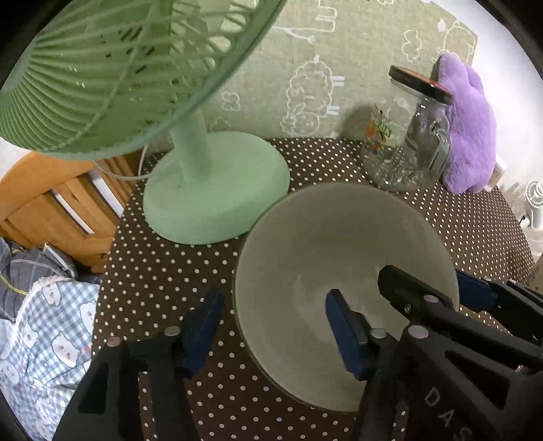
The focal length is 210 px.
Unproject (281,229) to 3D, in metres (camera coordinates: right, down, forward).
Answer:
(0.004, -0.003, 0.112)

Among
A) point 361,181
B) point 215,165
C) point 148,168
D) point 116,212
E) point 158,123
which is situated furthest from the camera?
point 116,212

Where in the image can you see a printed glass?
[378, 135]

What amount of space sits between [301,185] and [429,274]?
0.159 metres

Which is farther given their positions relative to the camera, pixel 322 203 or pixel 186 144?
pixel 186 144

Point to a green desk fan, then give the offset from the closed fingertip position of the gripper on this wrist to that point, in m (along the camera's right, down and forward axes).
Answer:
(210,189), offset (-0.060, -0.079, 0.061)

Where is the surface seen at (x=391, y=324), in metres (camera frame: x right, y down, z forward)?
(0.094, 0.071, 0.137)

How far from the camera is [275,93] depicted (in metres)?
0.226

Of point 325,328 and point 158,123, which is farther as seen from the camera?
point 325,328

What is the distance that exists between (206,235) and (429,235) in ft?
0.570

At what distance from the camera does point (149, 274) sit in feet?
0.537

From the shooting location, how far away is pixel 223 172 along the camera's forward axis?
0.658 feet

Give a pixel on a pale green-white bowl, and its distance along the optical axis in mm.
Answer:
(325,244), 127 mm

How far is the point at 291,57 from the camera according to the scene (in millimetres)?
183

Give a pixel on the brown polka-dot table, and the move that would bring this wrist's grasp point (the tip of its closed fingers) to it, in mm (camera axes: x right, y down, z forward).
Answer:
[163, 271], offset (-98, -3, 35)

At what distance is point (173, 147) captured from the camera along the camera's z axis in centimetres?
26.8

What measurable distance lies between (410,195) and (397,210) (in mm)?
139

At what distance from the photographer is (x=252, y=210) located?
0.623ft

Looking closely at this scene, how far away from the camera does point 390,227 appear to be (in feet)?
0.388

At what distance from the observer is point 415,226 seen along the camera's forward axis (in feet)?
0.357

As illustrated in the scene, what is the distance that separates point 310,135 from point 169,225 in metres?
0.232
